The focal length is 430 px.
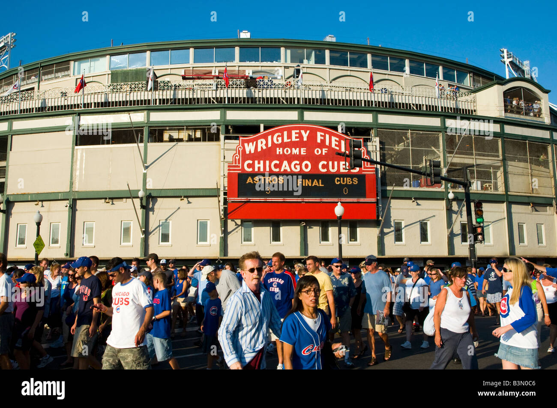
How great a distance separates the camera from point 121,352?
6094 millimetres

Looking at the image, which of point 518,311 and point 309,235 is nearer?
point 518,311

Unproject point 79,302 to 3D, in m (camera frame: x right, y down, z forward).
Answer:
(-3.52, 1.74, 7.68)

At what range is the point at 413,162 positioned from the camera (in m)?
27.9

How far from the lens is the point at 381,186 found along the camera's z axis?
89.5ft

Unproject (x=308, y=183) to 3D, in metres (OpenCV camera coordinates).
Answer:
(1.75, -1.23, 25.44)

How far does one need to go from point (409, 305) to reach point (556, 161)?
26625 millimetres

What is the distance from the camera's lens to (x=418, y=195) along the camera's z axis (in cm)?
2761

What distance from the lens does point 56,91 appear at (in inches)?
1251

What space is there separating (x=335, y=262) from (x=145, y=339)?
4465 mm

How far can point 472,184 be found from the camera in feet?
94.3

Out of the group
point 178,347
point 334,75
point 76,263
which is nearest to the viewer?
point 76,263

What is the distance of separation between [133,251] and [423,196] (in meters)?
18.4

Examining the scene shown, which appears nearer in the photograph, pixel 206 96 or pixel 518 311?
pixel 518 311

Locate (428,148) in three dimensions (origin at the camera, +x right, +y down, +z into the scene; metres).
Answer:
(9.78, -3.64, 28.36)

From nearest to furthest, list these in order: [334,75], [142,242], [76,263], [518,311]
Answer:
[518,311] → [76,263] → [142,242] → [334,75]

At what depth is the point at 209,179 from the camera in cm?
2638

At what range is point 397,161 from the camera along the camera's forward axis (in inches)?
1086

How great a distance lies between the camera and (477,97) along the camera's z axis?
31375 millimetres

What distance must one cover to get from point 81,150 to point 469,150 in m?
25.3

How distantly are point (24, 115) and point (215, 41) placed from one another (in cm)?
1423

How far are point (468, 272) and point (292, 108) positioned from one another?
14.2 m

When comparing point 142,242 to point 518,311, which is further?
point 142,242
